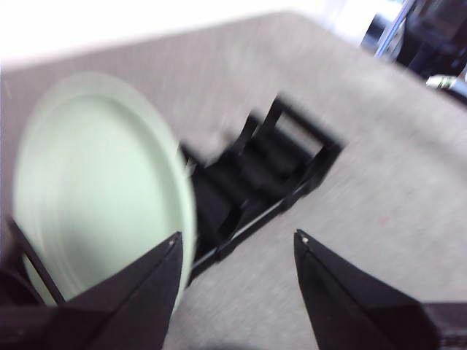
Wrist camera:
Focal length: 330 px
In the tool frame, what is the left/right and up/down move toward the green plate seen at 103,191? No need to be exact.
11 centimeters to the left, 4 centimeters down.
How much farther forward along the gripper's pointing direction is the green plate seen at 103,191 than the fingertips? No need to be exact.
~14 centimeters.
